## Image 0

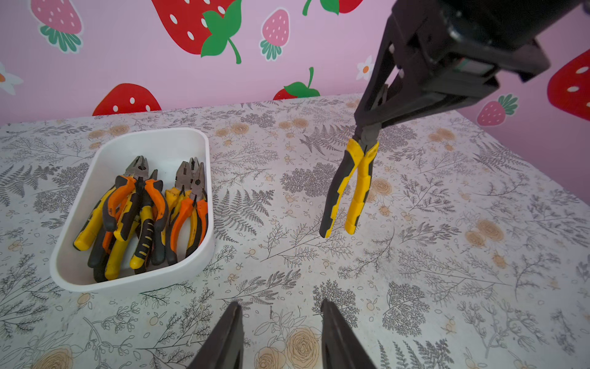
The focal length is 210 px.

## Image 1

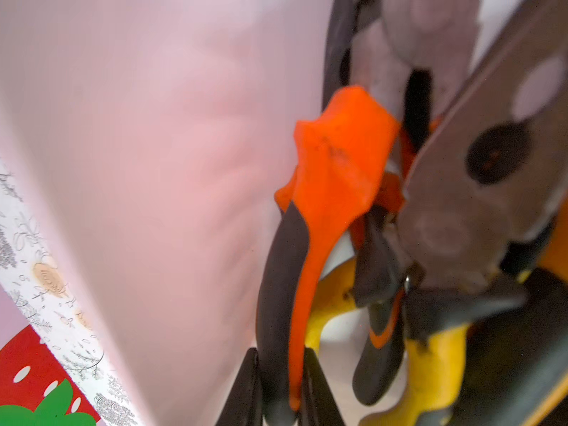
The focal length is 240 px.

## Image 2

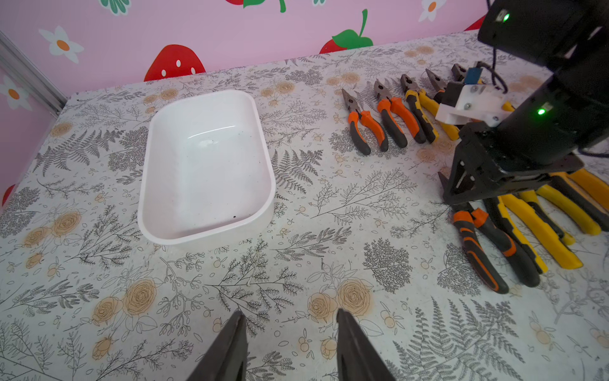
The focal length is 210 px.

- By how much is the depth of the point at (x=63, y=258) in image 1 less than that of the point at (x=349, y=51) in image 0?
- 398 millimetres
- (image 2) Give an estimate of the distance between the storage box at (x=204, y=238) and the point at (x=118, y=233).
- 168 millimetres
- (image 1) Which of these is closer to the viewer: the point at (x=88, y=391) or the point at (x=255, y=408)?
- The point at (x=255, y=408)
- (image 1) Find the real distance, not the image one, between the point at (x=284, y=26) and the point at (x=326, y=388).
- 99 millimetres
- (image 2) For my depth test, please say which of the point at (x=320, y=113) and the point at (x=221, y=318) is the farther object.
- The point at (x=320, y=113)
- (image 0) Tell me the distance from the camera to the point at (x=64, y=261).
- 220 millimetres
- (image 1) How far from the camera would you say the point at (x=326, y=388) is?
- 67 millimetres
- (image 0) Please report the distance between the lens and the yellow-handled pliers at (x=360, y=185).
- 216 millimetres
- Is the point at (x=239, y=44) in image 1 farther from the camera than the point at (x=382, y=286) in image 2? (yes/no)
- No
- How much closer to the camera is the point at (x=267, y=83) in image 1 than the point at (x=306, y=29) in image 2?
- 408 millimetres
